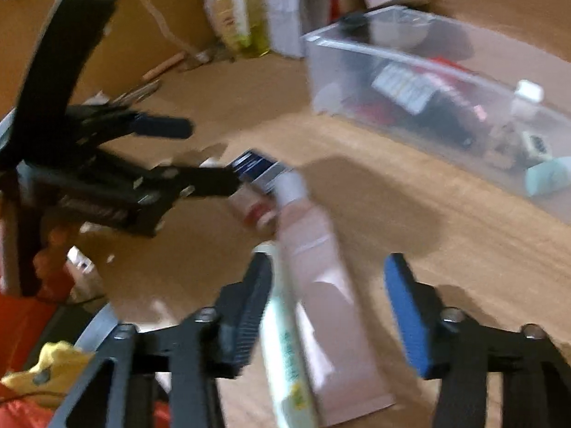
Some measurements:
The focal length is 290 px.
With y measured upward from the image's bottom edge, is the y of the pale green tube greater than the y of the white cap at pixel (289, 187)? No.
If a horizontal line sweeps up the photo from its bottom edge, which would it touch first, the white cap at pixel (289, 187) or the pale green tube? The pale green tube.
